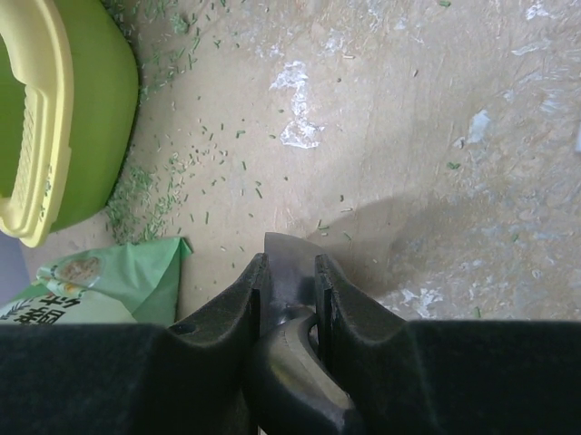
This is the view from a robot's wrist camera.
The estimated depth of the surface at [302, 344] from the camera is 9.5 centimeters.
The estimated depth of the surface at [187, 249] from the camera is 34.7 centimeters.
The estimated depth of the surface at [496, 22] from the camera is 16.4 centimeters.
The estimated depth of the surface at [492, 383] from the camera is 3.1 centimeters.
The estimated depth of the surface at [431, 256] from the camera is 20.3 centimeters.
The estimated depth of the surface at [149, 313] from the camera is 34.4 centimeters.
